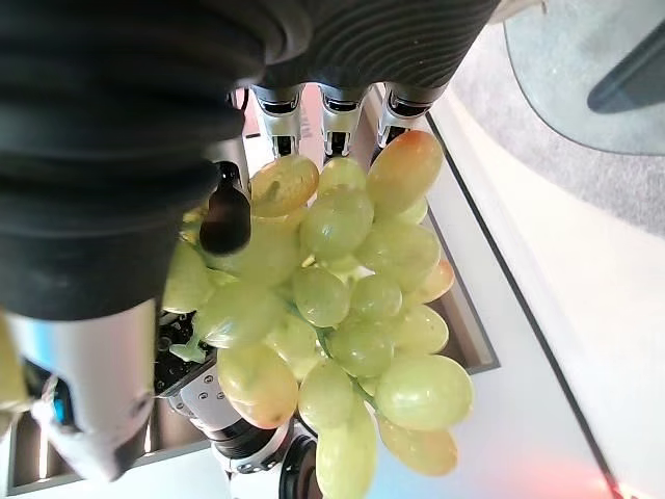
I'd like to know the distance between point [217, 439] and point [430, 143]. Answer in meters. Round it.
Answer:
Close to 0.26 m.
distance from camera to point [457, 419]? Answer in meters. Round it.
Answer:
It's about 0.09 m away.
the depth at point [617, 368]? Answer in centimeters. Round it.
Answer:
107 cm.
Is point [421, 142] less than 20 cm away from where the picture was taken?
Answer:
Yep.
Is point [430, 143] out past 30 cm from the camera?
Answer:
Nope.
